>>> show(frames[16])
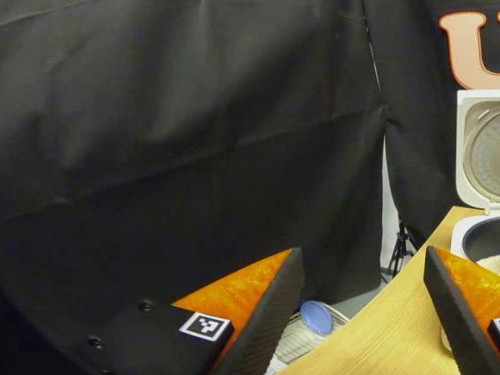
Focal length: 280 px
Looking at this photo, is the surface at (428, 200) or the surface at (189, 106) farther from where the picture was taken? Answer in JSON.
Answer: {"value": "surface at (428, 200)"}
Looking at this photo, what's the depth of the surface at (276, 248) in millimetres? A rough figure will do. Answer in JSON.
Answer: {"value_mm": 783}
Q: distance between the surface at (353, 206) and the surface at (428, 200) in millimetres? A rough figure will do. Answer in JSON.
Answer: {"value_mm": 341}
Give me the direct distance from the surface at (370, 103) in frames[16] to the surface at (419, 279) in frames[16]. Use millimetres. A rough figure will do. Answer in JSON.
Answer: {"value_mm": 734}
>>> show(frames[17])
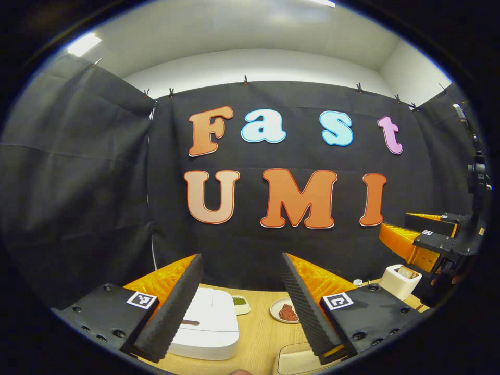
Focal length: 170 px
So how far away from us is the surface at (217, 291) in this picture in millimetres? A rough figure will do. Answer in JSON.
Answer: {"value_mm": 454}
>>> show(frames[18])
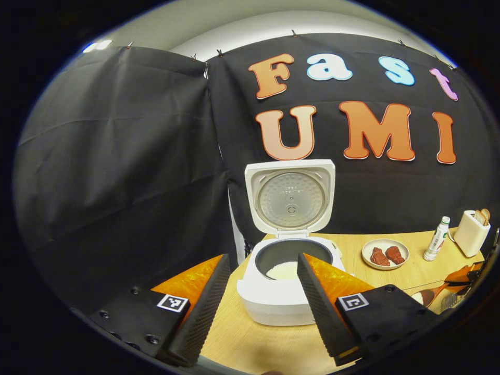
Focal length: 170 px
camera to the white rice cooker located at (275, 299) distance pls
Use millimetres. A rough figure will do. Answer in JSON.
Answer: {"value_mm": 224}
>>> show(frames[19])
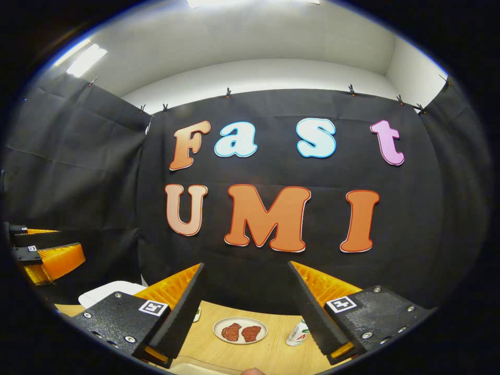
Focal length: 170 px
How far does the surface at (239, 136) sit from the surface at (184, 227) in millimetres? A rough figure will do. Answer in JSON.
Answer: {"value_mm": 605}
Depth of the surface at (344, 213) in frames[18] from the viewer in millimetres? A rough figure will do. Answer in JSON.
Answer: {"value_mm": 728}
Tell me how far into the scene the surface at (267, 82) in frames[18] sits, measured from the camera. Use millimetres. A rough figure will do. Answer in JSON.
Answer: {"value_mm": 783}
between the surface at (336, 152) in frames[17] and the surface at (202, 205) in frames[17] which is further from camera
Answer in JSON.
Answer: {"value": "surface at (202, 205) in frames[17]"}
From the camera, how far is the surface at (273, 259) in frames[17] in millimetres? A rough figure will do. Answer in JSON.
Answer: {"value_mm": 753}
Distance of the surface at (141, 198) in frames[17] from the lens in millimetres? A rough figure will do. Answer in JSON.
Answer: {"value_mm": 882}
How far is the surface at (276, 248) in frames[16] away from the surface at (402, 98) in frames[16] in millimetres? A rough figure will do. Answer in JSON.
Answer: {"value_mm": 756}
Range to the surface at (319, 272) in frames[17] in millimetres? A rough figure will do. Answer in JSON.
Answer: {"value_mm": 101}
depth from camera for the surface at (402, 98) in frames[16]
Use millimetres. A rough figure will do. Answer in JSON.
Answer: {"value_mm": 850}
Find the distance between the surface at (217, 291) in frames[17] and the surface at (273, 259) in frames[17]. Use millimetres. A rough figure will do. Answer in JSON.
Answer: {"value_mm": 372}
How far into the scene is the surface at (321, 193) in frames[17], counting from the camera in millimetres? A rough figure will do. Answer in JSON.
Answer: {"value_mm": 726}
